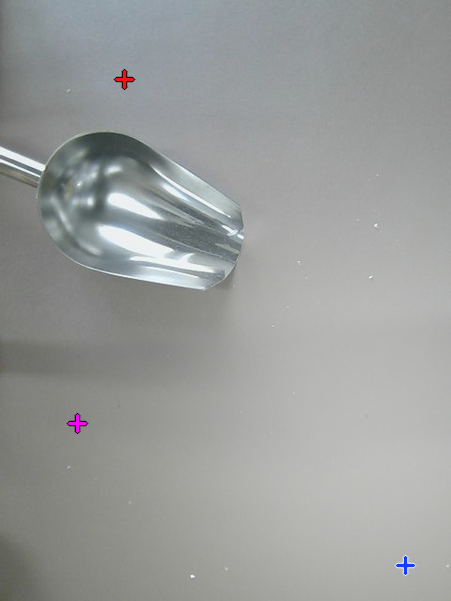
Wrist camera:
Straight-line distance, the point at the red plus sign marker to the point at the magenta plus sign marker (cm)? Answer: 27.6 cm
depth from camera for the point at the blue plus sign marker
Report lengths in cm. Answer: 33.3 cm
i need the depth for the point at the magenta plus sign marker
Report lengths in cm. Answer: 34.9 cm
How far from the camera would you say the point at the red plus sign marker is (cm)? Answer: 34.2 cm
